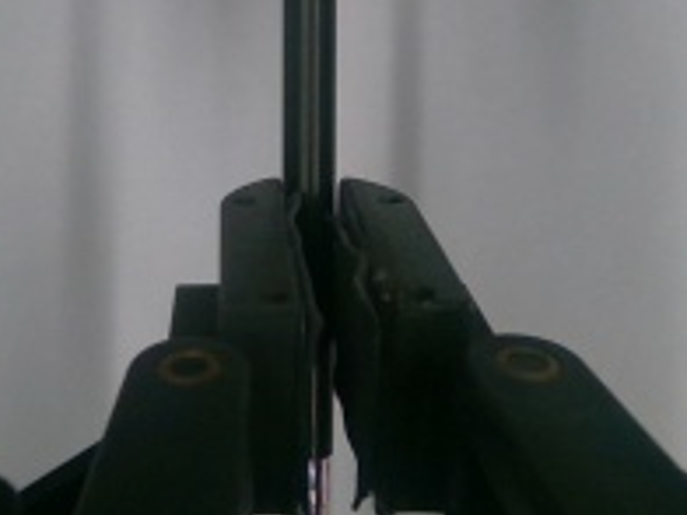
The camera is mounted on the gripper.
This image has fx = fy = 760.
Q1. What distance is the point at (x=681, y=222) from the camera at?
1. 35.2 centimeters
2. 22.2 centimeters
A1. 2.

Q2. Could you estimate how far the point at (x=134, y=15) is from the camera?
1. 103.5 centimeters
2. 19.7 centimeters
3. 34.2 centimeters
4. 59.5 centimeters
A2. 2.

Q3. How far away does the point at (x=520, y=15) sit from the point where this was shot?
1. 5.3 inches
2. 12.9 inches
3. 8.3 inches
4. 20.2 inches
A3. 3.

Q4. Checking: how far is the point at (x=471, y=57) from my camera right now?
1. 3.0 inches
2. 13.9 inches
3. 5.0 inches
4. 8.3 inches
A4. 4.

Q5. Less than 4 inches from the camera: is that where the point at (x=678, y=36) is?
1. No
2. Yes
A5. 1.

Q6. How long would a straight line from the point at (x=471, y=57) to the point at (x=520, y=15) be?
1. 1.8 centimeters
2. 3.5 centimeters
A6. 1.

